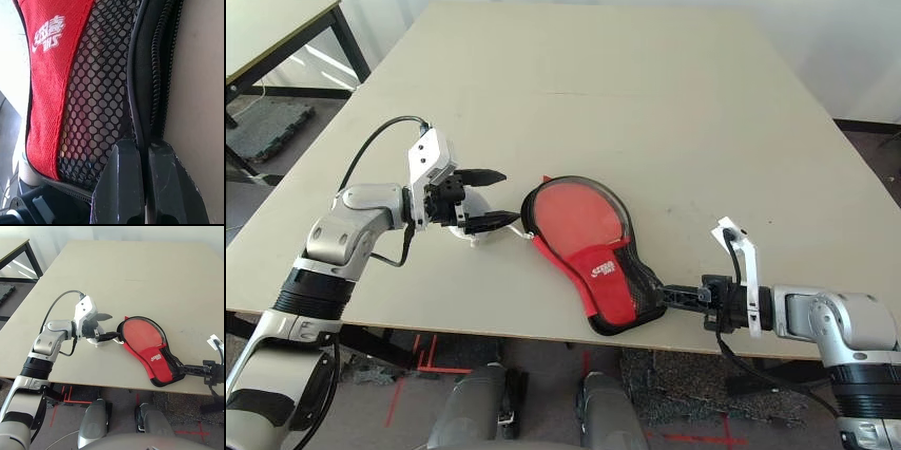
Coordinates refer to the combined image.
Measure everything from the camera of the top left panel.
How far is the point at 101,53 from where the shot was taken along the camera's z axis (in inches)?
5.07

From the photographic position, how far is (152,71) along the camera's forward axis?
114 millimetres

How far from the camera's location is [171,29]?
12.3cm

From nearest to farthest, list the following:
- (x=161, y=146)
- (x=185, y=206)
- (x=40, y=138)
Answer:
1. (x=185, y=206)
2. (x=161, y=146)
3. (x=40, y=138)

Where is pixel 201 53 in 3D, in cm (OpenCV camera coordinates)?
(3.8, -2.5, 11.9)

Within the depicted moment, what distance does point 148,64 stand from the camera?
0.113 meters

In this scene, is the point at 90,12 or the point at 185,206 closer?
the point at 185,206

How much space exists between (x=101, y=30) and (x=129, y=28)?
13mm

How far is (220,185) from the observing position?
106 mm

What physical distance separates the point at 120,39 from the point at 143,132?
4.6 cm

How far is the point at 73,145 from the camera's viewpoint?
0.132 m

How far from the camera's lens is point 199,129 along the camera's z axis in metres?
0.115

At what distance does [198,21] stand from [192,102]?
0.117ft

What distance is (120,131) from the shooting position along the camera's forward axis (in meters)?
0.123

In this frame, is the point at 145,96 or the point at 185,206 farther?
the point at 145,96

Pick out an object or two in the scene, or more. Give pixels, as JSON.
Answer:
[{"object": "mesh pocket", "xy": [101, 94]}]

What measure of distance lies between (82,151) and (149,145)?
0.118 feet

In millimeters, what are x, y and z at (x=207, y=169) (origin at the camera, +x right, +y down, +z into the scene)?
(39, 23, 111)
